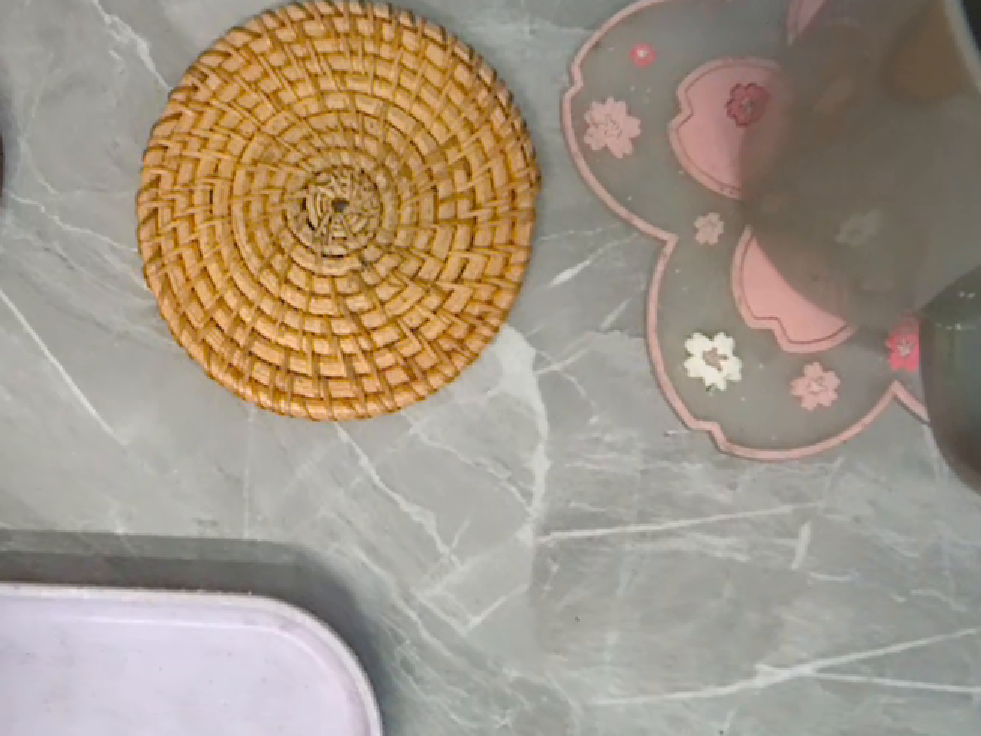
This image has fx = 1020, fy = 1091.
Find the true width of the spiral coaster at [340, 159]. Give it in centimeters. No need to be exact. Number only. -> 11
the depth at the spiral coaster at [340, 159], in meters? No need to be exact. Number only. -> 0.27
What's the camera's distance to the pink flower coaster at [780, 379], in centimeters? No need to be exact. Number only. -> 26
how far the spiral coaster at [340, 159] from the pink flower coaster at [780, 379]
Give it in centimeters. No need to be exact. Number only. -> 13
